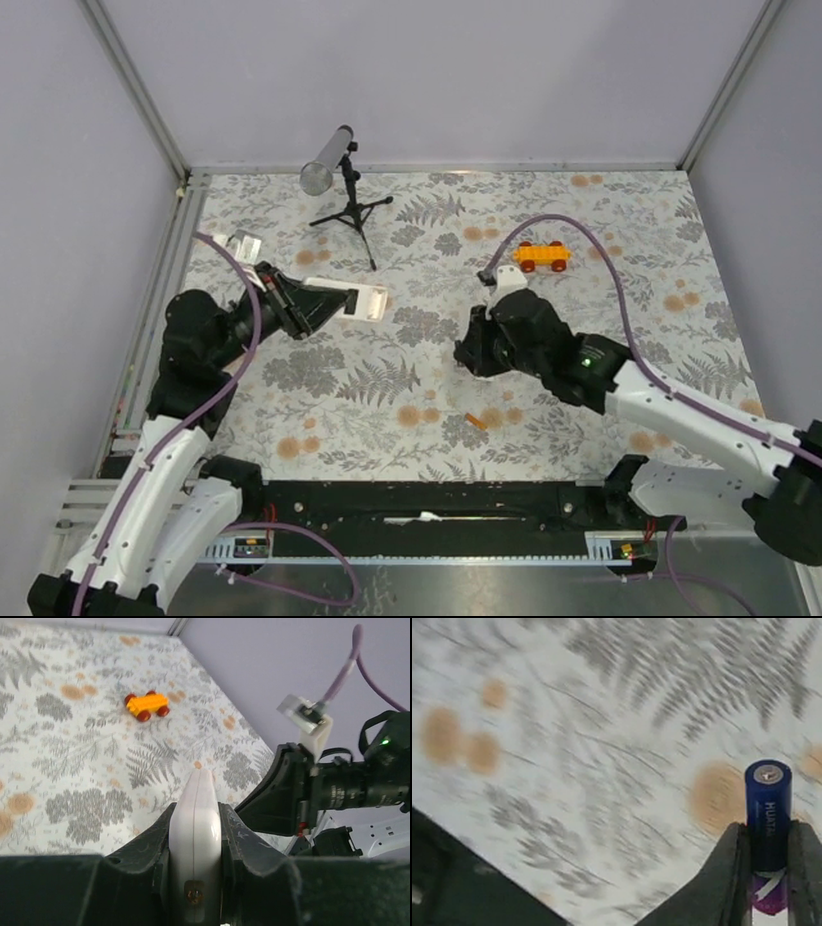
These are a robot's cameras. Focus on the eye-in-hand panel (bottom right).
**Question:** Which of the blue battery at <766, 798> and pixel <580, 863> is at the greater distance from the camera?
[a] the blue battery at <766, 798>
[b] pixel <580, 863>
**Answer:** [b]

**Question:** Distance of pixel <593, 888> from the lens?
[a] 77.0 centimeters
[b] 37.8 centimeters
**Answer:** [b]

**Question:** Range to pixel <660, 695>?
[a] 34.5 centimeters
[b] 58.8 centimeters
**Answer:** [a]

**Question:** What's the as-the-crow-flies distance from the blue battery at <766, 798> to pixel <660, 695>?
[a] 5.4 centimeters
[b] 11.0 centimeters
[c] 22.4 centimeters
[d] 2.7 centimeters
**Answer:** [c]

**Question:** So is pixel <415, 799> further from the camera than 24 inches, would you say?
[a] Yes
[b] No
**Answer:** [b]

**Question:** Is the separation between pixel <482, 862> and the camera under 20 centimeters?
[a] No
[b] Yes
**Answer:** [a]

